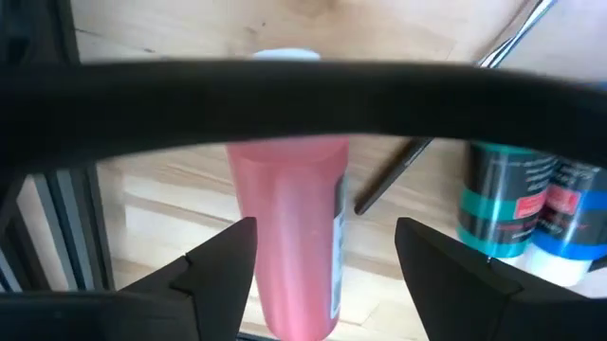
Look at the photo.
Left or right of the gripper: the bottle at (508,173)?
Right for the bottle at (508,173).
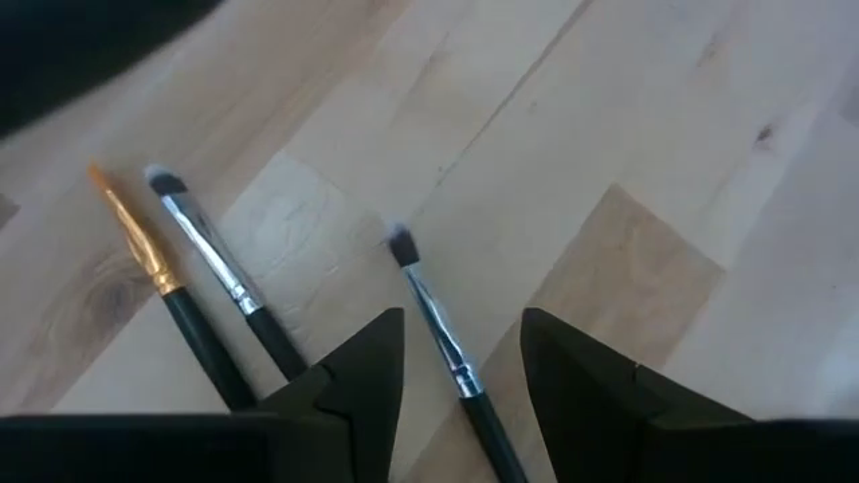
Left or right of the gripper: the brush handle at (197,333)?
Left for the brush handle at (197,333).
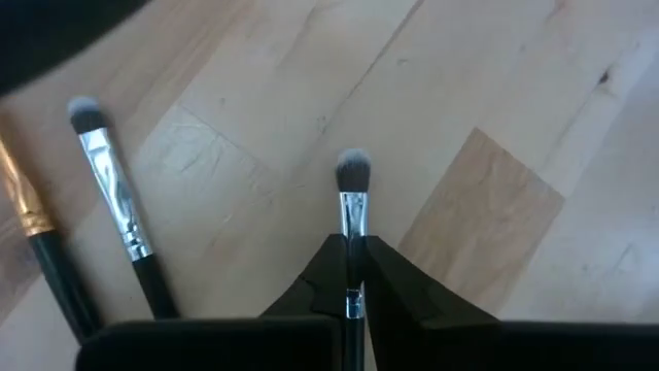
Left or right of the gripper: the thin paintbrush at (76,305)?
Left for the thin paintbrush at (76,305).
